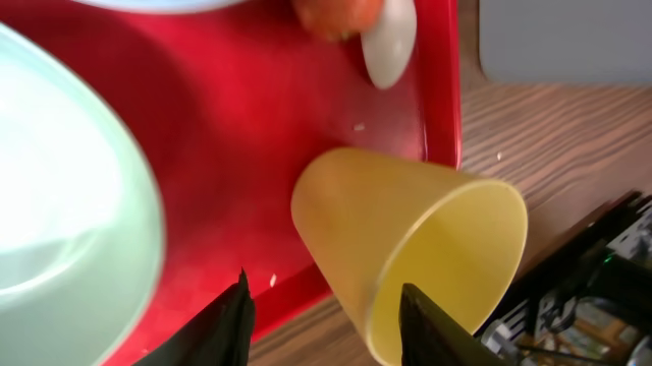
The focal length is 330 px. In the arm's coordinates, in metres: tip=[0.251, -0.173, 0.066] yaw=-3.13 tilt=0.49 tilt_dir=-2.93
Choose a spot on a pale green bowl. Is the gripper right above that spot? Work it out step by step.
Pale green bowl: pixel (61, 203)
Where the gripper would land: (249, 202)
Error right in the image ≈ -0.071 m
Error up in the image ≈ 0.014 m
Image right, in the arm's axes = (cos(yaw), sin(yaw)) = (cos(-3.13), sin(-3.13)) = (-1.000, -0.012)
Image up, in the arm's axes = (-sin(yaw), cos(yaw)) = (0.012, -1.000)
Move = error right × image right + error up × image up = -0.071 × (-1.000, -0.012) + 0.014 × (0.012, -1.000) = (0.071, -0.013) m
New position = tip + move = (0.251, -0.173) + (0.071, -0.013) = (0.322, -0.186) m
Distance to move = √(0.071² + (-0.013)²) = 0.072 m
Lined up (within 0.02 m)? 0.072 ≥ 0.02, so no
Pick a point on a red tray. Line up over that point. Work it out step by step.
Red tray: pixel (255, 153)
Where the gripper would land: (249, 202)
Error right in the image ≈ 0.004 m
Error up in the image ≈ 0.024 m
Image right, in the arm's axes = (cos(yaw), sin(yaw)) = (cos(-3.13), sin(-3.13)) = (-1.000, -0.012)
Image up, in the arm's axes = (-sin(yaw), cos(yaw)) = (0.012, -1.000)
Move = error right × image right + error up × image up = 0.004 × (-1.000, -0.012) + 0.024 × (0.012, -1.000) = (-0.004, -0.024) m
New position = tip + move = (0.251, -0.173) + (-0.004, -0.024) = (0.247, -0.197) m
Distance to move = √((-0.004)² + (-0.024)²) = 0.024 m
Lined up already (within 0.02 m)? 0.024 ≥ 0.02, so no
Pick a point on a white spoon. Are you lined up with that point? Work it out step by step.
White spoon: pixel (388, 46)
Where the gripper would land: (249, 202)
Error right in the image ≈ 0.070 m
Error up in the image ≈ 0.071 m
Image right, in the arm's axes = (cos(yaw), sin(yaw)) = (cos(-3.13), sin(-3.13)) = (-1.000, -0.012)
Image up, in the arm's axes = (-sin(yaw), cos(yaw)) = (0.012, -1.000)
Move = error right × image right + error up × image up = 0.070 × (-1.000, -0.012) + 0.071 × (0.012, -1.000) = (-0.069, -0.072) m
New position = tip + move = (0.251, -0.173) + (-0.069, -0.072) = (0.182, -0.245) m
Distance to move = √((-0.069)² + (-0.072)²) = 0.100 m
Lined up (within 0.02 m)? 0.100 ≥ 0.02, so no
